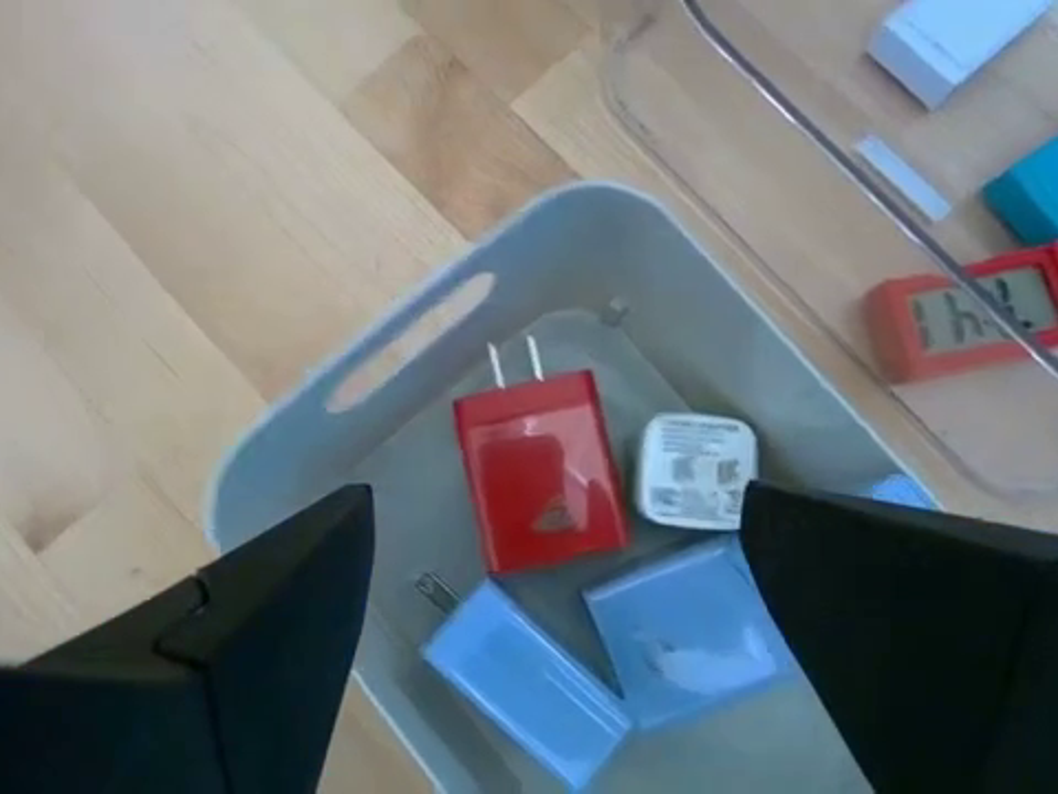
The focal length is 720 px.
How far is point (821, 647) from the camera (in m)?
0.088
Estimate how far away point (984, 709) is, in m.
0.063
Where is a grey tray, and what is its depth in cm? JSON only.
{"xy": [327, 420], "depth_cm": 19.3}
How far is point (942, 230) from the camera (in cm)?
25.8
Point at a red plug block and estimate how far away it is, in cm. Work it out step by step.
Position in the image: (536, 475)
Edge pixels: (522, 387), (561, 561)
Apparent size = √((561 - 522)² + (561 - 387)²) = 178 px
Physical size ≈ 5.4 cm
Distance = focal length · physical size / apparent size = 720 · 5.4 / 178 = 21.8 cm
